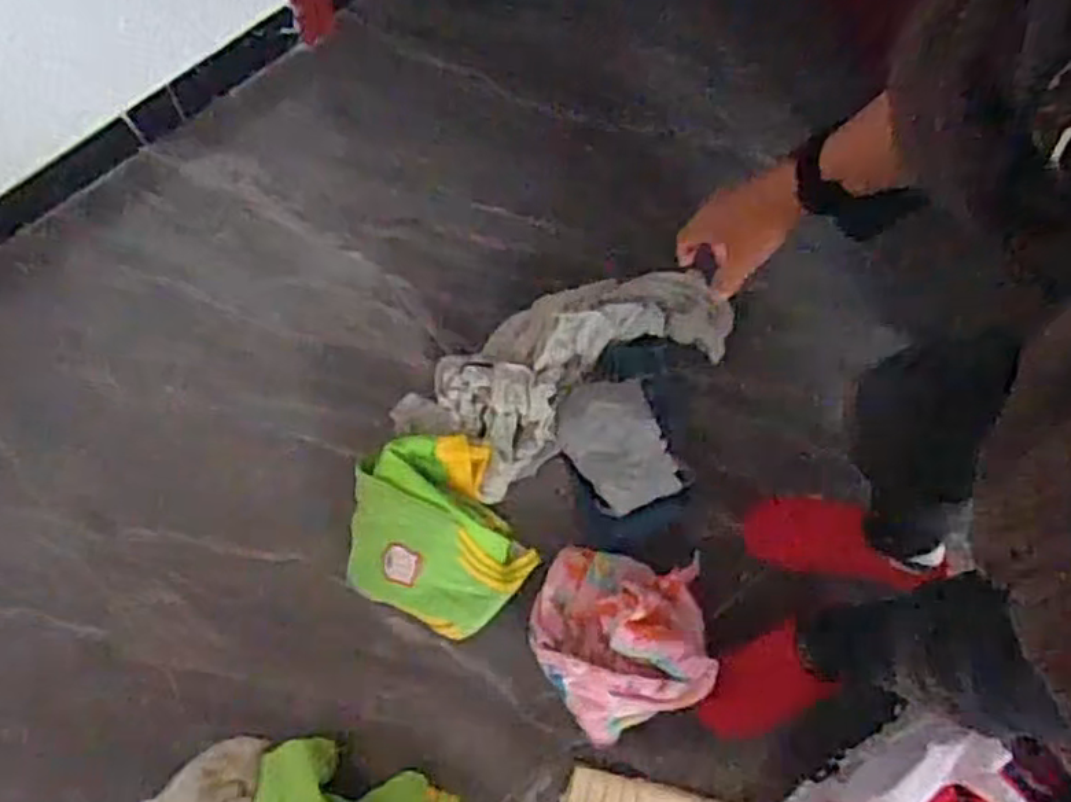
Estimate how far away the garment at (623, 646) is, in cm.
119.8
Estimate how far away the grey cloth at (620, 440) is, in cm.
129.1
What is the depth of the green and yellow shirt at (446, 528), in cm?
124.5
